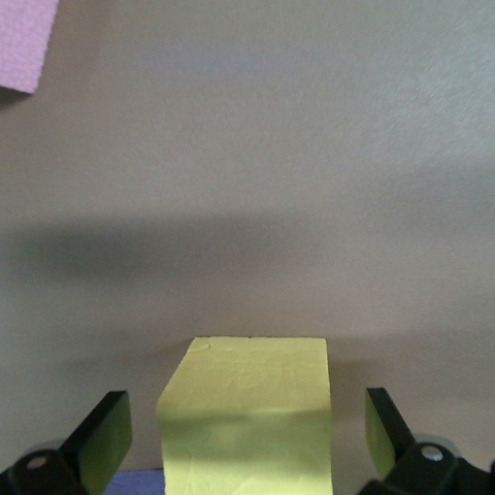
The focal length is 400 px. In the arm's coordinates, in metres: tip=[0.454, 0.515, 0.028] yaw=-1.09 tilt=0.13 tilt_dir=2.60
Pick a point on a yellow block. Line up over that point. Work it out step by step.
Yellow block: at (244, 404)
Where the gripper would land: (249, 394)
Gap right in the image: about 0.003 m
Gap up in the image: about 0.011 m, ignoring height (the point only appears below the landing spot because of the viewpoint)
Image right, in the arm's axes = (cos(yaw), sin(yaw)) = (cos(-1.09), sin(-1.09)) = (0.462, -0.887)
Image up, in the arm's axes = (-sin(yaw), cos(yaw)) = (0.887, 0.462)
Move = gap right * image right + gap up * image up = 0.003 * (0.462, -0.887) + 0.011 * (0.887, 0.462) = (0.011, 0.002) m
Goal = tip + move = (0.454, 0.515) + (0.011, 0.002) = (0.465, 0.517) m
Length of the move = sqrt(0.011^2 + 0.002^2) = 0.011 m
Already lined up (within 0.02 m)? 0.011 < 0.02, so yes
